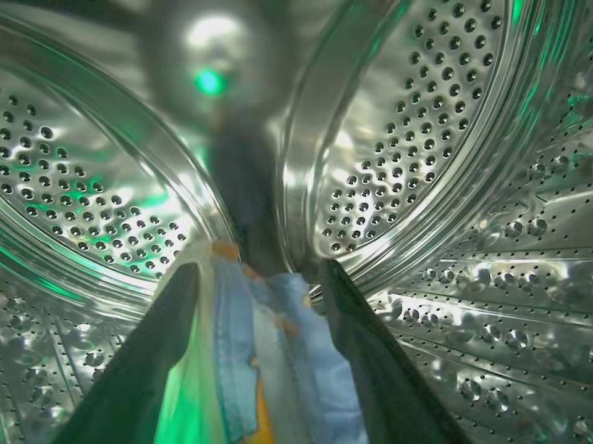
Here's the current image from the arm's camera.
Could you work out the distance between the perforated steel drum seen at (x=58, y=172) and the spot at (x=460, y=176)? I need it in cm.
38.3 cm.
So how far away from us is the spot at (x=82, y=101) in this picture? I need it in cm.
22.0 cm.
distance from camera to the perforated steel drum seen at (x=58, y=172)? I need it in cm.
25.4 cm.
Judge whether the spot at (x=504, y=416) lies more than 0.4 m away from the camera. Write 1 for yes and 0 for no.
0
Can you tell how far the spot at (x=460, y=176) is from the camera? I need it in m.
0.315 m.
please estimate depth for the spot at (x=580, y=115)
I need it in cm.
23.2 cm.
